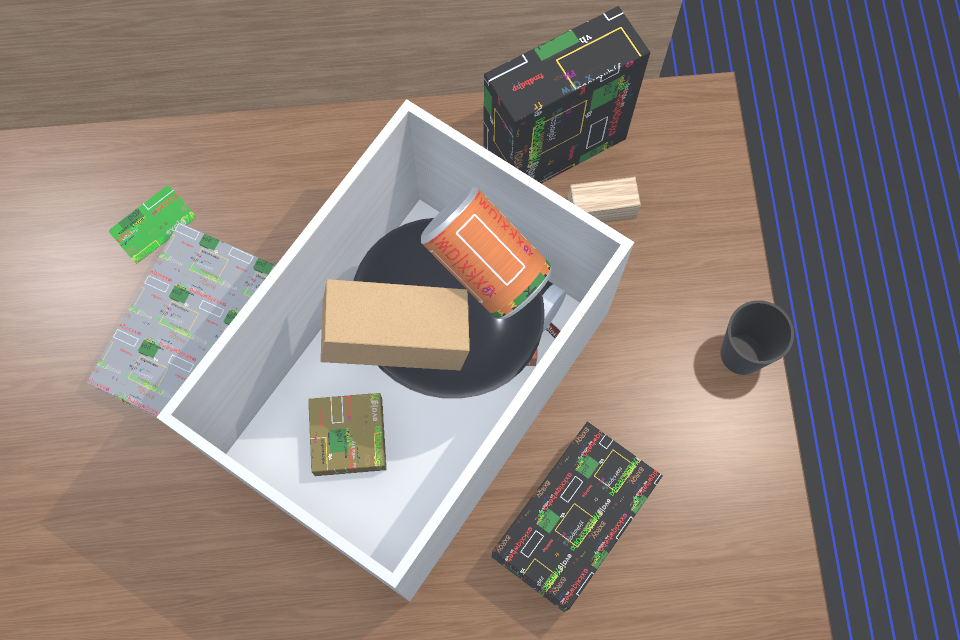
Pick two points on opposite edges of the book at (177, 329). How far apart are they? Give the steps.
True size: about 20.4 cm
Edges: (133, 406), (227, 244)
Size in the image = sqrt((227 - 133)^2 + (406 - 244)^2) = 187 px
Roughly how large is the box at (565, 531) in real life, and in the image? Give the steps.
True size: about 16.6 cm
Edges: (528, 583), (625, 449)
Size in the image = sqrt((625 - 528)^2 + (583 - 449)^2) = 165 px
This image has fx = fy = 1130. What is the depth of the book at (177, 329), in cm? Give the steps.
Depth = focal length * true size / size in the image = 1130 * 20.4 / 187 = 123.3 cm
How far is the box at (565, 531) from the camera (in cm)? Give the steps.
Depth = focal length * true size / size in the image = 1130 * 16.6 / 165 = 113.7 cm
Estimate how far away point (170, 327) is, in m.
1.228
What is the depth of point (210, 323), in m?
1.229
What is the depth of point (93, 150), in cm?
131.8
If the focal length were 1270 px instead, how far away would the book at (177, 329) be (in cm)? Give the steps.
Depth = focal length * true size / size in the image = 1270 * 20.4 / 187 = 138.5 cm
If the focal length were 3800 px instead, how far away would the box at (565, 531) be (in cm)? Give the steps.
Depth = focal length * true size / size in the image = 3800 * 16.6 / 165 = 382.3 cm
